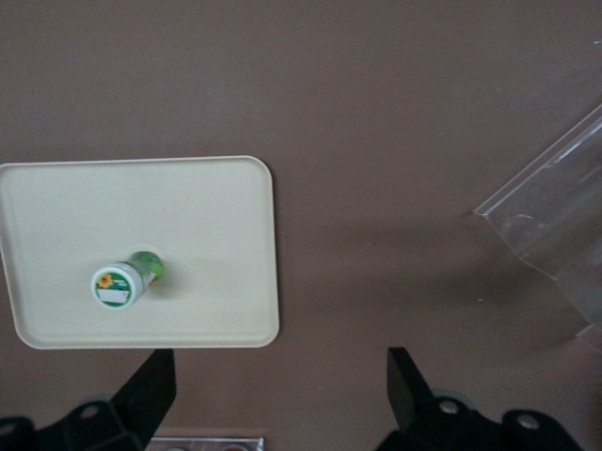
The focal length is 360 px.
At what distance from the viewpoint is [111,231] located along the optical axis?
496 millimetres

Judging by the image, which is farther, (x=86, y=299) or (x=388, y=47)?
(x=86, y=299)

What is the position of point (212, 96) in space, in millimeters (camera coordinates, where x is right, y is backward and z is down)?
(-119, -461, -166)

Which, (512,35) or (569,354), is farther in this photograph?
(569,354)

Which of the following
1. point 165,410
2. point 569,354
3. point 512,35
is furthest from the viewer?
point 569,354

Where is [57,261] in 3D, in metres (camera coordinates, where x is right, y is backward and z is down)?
(-0.349, -0.506, 0.050)

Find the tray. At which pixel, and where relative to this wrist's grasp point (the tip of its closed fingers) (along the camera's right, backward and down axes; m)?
(227, 216), offset (-0.095, -0.333, -0.066)

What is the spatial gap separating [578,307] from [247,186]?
0.488 metres

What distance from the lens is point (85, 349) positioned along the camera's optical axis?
21.00 inches

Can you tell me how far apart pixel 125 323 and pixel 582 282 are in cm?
64.6

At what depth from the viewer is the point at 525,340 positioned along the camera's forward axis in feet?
1.685

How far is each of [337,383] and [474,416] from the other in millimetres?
476

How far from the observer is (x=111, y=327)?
52.4 centimetres

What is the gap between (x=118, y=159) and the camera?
18.83 inches

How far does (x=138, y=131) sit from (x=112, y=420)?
0.449 m

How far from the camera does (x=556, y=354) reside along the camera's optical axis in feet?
1.694

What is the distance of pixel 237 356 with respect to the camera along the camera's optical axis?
530mm

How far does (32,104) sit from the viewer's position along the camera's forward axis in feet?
1.537
